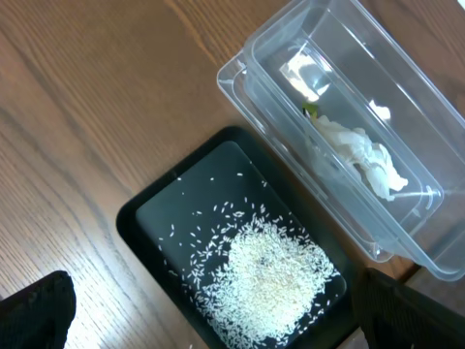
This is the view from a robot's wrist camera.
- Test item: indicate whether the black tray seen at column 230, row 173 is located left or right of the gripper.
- right
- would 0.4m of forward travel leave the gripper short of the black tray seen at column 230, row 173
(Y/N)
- N
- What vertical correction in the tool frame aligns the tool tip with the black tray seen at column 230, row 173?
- down by 0.102m
